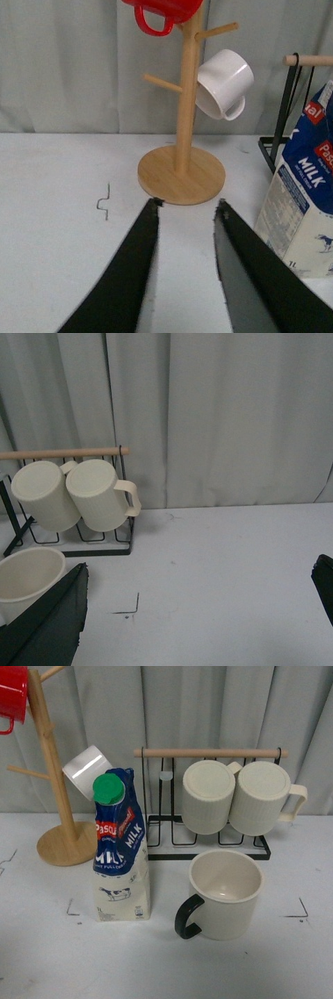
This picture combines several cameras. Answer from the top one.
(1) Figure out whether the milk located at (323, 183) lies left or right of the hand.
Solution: right
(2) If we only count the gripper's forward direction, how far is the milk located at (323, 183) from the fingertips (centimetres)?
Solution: approx. 17.2 cm
